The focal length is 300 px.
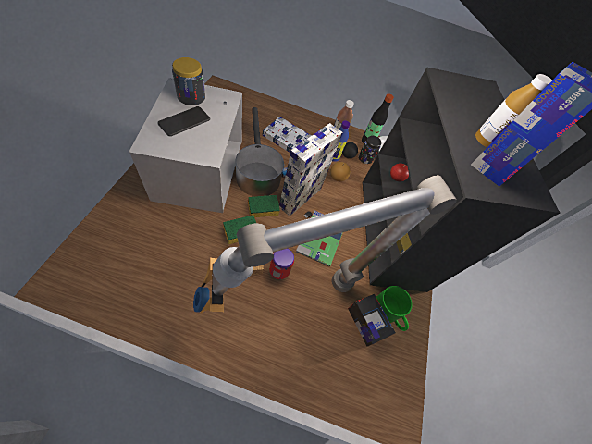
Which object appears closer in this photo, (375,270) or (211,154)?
(211,154)

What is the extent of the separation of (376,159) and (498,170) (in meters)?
0.53

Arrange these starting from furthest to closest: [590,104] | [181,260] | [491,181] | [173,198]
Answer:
[173,198] → [181,260] → [491,181] → [590,104]

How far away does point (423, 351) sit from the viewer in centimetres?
89.9

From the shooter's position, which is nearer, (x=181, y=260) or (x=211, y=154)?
(x=211, y=154)

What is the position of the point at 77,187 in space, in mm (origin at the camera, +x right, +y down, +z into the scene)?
(-1431, -227, 1965)

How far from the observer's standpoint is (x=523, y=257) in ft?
7.49

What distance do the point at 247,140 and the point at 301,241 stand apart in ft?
2.69

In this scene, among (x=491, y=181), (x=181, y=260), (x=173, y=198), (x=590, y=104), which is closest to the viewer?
(x=590, y=104)

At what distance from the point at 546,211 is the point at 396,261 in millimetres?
341

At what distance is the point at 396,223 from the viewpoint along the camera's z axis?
0.68 metres

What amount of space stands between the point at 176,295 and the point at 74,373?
106.9 cm

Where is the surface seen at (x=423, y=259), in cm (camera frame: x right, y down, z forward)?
(33.8, 10.0, 79.9)

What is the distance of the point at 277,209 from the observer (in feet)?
3.38

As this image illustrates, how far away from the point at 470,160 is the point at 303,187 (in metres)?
0.48

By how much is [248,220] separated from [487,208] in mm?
665

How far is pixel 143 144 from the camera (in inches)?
32.81

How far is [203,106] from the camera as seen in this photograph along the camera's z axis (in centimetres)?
95.1

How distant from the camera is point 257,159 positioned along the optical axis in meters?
1.15

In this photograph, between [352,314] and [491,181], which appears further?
[352,314]

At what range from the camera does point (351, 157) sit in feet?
4.06

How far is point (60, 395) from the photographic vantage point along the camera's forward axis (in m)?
1.40

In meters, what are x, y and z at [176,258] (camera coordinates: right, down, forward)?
(-0.366, 0.112, 0.919)
